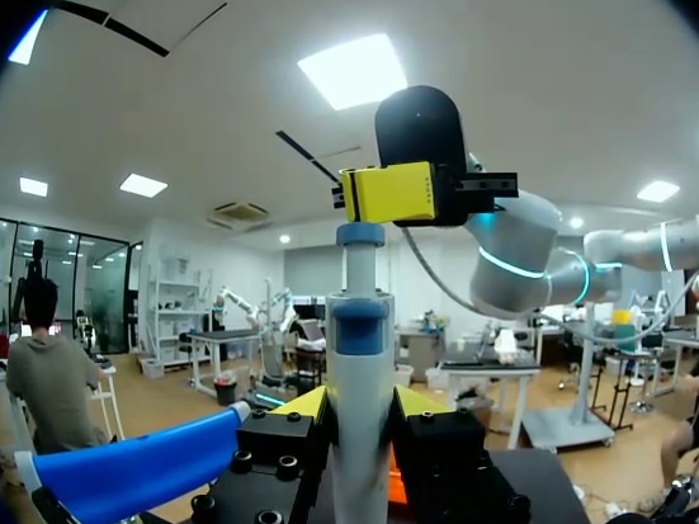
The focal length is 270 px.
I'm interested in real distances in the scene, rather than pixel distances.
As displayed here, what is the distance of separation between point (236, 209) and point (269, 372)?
8.431 ft

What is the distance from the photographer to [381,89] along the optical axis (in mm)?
1570

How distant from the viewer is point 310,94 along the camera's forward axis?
1.709 m

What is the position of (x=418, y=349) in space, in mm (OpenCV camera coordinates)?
(982, 1245, 3631)

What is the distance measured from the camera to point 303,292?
624.4cm

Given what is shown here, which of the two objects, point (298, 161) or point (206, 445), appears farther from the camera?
point (298, 161)

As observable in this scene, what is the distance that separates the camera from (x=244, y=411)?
10.66 inches

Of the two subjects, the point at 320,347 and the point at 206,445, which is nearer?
the point at 206,445

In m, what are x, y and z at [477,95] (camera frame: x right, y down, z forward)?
(0.925, -1.263, 1.560)

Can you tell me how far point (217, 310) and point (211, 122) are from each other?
6.357 feet

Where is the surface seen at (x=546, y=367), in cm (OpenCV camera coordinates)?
(351.4, 179.6, 359.5)

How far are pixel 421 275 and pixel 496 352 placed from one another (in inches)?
132.93

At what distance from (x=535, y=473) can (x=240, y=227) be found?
527.4cm

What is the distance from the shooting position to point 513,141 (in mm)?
2017

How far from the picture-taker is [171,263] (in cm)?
394.5

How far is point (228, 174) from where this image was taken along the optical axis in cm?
284.0

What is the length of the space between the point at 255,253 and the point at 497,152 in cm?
520.0

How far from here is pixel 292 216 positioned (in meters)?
4.416

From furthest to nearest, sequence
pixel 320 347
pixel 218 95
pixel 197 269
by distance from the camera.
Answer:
pixel 197 269, pixel 320 347, pixel 218 95

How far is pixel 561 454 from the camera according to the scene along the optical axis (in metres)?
1.117

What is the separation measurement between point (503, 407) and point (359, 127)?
305.9 centimetres

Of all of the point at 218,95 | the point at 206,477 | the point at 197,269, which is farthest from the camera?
the point at 197,269

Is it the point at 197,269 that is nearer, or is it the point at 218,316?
the point at 218,316
